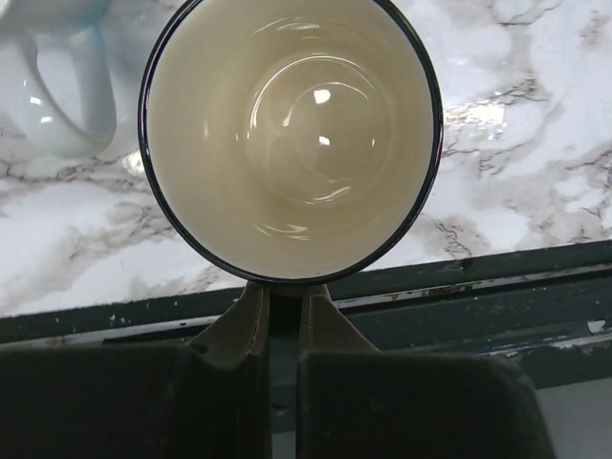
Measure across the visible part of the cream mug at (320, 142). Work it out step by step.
Real span ≈ 8.7 cm
Edges: (140, 142), (441, 142)
Span in pixels = 441 - 140 = 301 px
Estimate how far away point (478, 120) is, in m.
0.218
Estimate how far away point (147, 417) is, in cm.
3.0
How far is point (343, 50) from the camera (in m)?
0.130
